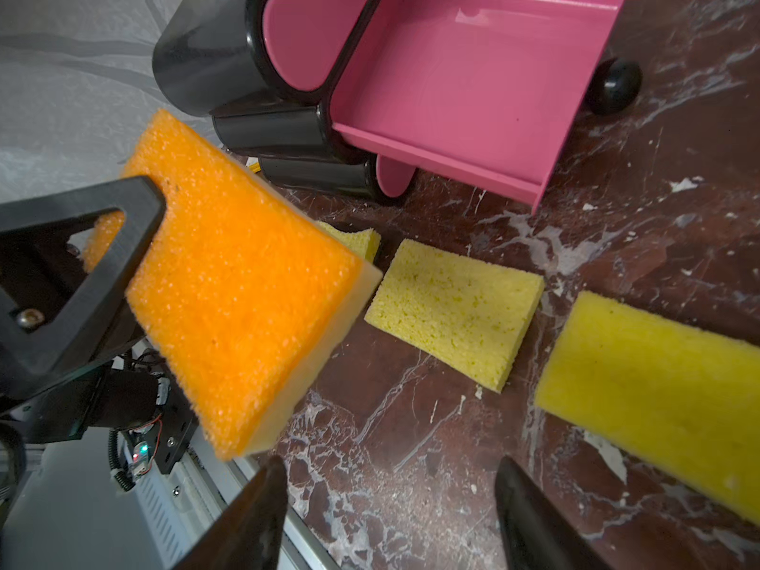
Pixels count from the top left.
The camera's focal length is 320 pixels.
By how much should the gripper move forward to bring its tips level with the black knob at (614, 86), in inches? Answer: 6.5 inches
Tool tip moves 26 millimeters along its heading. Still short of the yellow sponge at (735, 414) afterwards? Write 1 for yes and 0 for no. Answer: 1
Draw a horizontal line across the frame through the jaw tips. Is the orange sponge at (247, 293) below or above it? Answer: above
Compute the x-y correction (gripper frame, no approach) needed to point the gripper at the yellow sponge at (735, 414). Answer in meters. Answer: 0.153 meters to the right, 0.022 meters down
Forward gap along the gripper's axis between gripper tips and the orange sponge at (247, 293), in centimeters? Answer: 2.9 centimeters
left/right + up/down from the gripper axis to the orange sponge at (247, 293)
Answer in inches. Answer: 1.8 inches to the left, 1.6 inches up
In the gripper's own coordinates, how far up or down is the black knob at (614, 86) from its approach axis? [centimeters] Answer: 10.3 centimeters up
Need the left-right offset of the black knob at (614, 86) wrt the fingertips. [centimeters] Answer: 13.7 centimeters to the right
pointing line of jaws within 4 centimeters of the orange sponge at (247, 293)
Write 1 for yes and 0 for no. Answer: 0
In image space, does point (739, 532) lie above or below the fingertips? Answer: below
